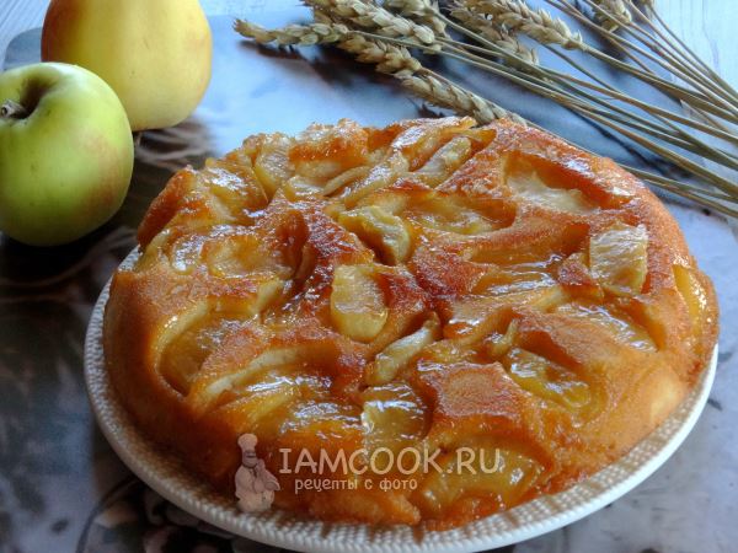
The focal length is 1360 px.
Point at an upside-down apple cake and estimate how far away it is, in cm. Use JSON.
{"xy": [410, 315], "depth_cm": 51.1}
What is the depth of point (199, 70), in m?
0.75
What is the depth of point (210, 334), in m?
0.51
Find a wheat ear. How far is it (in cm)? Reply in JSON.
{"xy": [293, 33], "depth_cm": 83.1}
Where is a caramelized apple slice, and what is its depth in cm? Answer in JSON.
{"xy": [477, 478], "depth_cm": 46.9}
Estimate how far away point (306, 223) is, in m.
0.55
